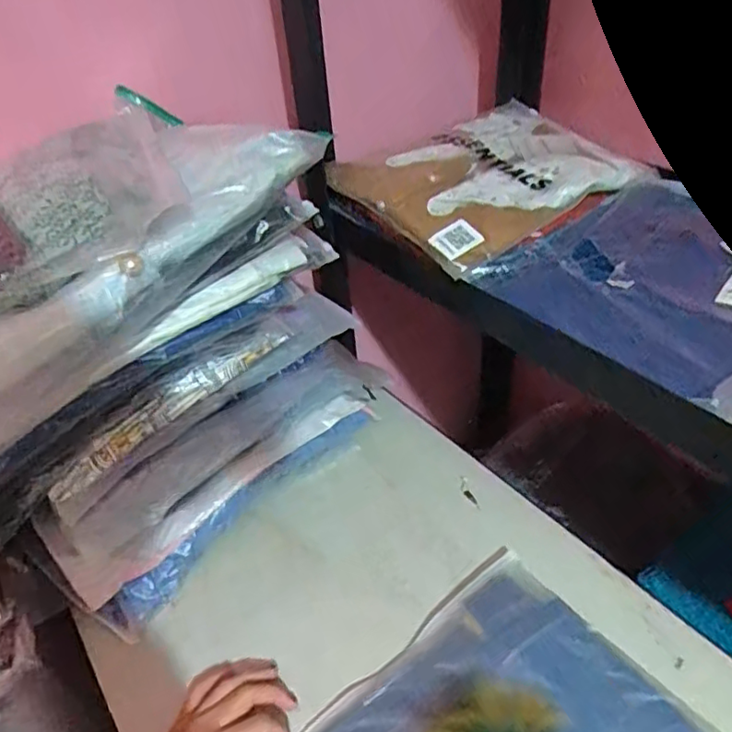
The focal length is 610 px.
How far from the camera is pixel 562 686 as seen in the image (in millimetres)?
499

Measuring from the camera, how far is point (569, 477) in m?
1.11

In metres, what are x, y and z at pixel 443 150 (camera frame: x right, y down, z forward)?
(0.097, -0.268, 0.757)

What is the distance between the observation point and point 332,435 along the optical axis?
0.71m

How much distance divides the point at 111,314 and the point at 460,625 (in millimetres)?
402

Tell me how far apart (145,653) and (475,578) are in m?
0.32

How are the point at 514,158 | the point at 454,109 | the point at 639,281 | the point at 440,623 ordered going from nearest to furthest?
the point at 440,623 < the point at 639,281 < the point at 514,158 < the point at 454,109

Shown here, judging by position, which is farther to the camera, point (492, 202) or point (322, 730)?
point (492, 202)

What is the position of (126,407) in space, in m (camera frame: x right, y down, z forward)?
(-0.233, 0.041, 0.593)

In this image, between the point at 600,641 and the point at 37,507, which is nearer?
the point at 600,641

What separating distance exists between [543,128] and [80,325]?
2.065 feet

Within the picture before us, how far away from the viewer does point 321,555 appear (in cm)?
64.5

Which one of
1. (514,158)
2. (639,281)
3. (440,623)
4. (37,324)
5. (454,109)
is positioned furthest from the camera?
(454,109)

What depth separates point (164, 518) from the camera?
601 millimetres

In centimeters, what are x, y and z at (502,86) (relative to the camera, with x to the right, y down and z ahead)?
(19.8, -40.4, 87.9)

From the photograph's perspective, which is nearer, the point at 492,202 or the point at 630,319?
the point at 630,319

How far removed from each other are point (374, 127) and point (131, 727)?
74.3cm

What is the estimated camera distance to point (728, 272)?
628 millimetres

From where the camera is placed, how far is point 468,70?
909 mm

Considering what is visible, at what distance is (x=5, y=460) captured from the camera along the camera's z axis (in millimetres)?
532

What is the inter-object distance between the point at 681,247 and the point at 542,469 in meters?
0.57

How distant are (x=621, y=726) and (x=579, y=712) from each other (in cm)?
3.2

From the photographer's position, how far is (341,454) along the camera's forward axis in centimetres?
73.8
